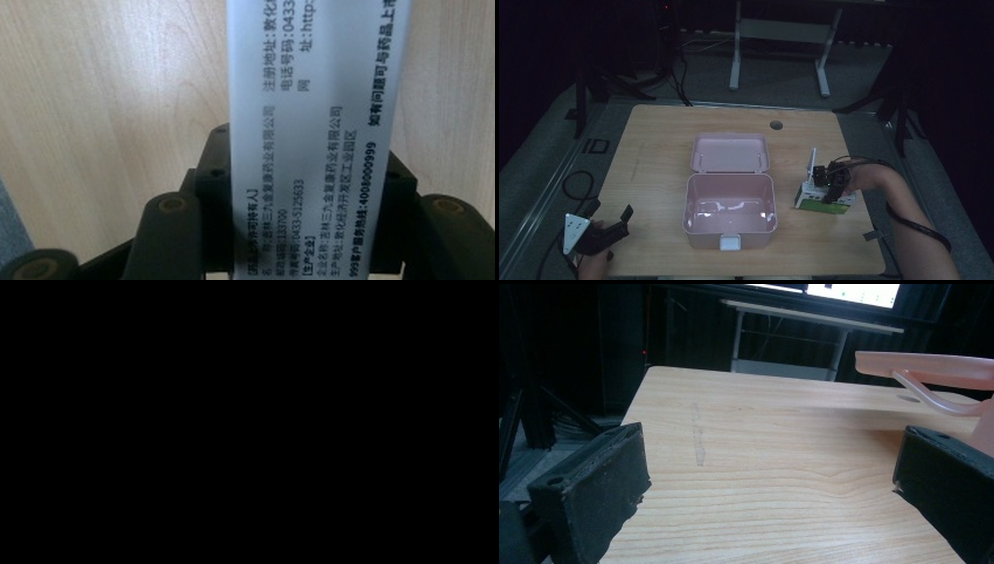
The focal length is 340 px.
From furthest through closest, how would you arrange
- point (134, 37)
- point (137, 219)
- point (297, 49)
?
1. point (137, 219)
2. point (134, 37)
3. point (297, 49)

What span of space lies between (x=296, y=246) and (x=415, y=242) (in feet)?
0.083

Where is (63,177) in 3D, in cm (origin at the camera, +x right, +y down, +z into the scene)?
(-11.0, 2.2, 20.8)

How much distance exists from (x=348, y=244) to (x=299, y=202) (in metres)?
0.016

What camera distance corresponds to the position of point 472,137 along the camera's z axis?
0.187 meters

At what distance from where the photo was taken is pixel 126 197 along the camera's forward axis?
0.212 m

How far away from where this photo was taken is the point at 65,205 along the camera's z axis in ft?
0.709

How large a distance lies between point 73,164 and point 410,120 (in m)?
0.195

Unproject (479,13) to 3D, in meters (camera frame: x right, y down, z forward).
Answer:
(0.113, -0.061, 0.161)

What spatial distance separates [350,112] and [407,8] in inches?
0.79

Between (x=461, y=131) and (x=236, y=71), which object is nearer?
(x=236, y=71)

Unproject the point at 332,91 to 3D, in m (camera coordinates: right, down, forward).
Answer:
(0.016, -0.009, 0.063)

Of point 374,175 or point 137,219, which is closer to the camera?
point 374,175

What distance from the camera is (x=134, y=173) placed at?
0.205 meters

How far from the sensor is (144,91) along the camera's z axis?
0.184 m

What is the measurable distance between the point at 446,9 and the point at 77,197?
23.0cm

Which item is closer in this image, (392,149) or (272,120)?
(272,120)

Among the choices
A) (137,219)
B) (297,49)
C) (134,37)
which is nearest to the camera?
(297,49)

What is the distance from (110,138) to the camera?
0.643ft

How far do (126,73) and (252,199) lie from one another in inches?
5.27

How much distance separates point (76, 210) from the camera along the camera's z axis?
8.55 inches

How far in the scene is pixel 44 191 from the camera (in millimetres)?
212

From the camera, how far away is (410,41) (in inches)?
6.59
